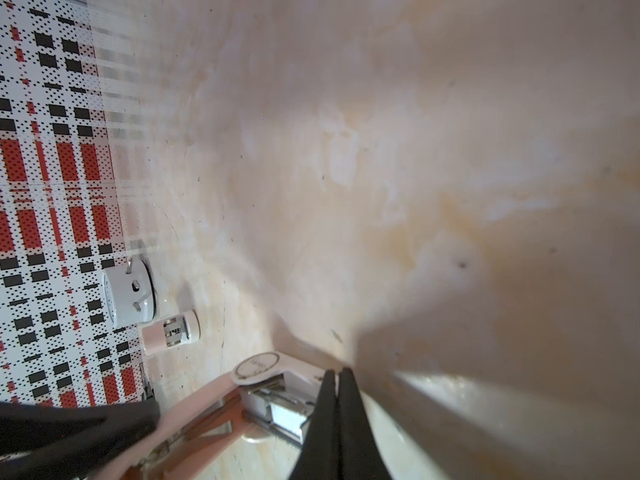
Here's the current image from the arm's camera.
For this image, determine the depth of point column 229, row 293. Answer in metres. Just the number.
0.182
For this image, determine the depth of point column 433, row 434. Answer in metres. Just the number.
0.079
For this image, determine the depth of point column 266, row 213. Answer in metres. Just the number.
0.130
